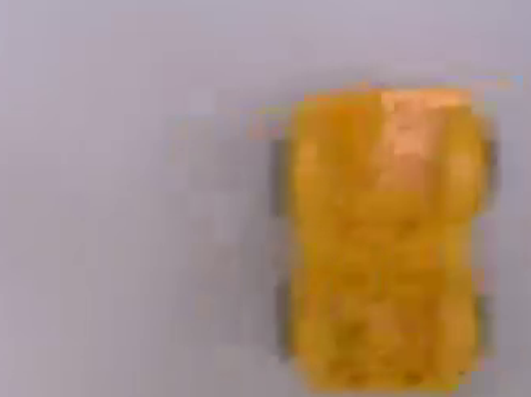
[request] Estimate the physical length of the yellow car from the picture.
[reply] 3.5 inches.
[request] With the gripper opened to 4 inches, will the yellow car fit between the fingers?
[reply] Yes.
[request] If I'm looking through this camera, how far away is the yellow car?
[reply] 7.1 inches.
